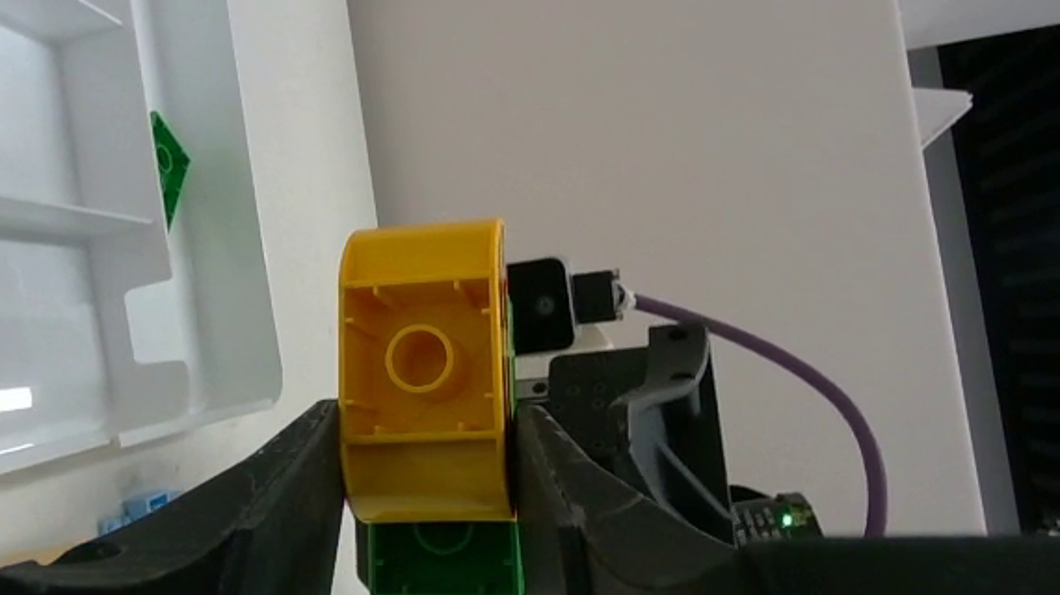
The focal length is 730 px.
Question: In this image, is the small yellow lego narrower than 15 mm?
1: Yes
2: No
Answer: 2: No

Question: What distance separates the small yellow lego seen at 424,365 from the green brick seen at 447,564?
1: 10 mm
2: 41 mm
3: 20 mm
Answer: 2: 41 mm

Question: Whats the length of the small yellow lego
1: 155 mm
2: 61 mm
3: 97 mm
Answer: 2: 61 mm

